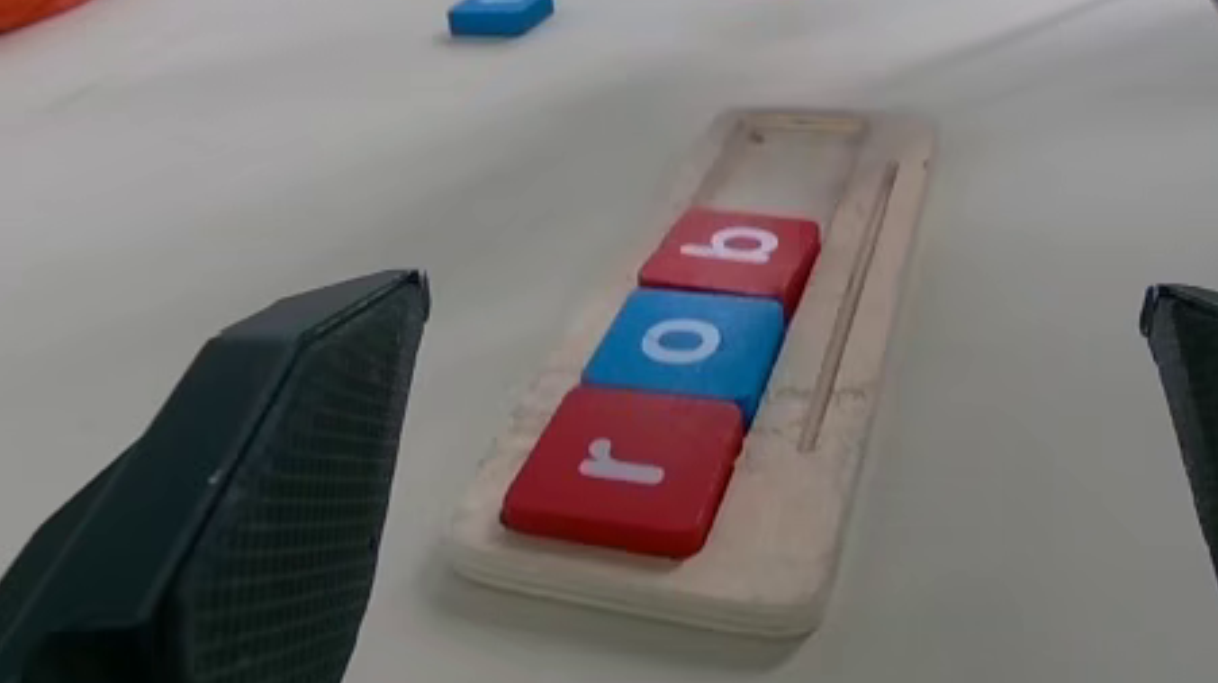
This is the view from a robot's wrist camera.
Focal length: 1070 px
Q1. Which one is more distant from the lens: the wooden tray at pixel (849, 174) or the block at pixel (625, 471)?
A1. wooden tray

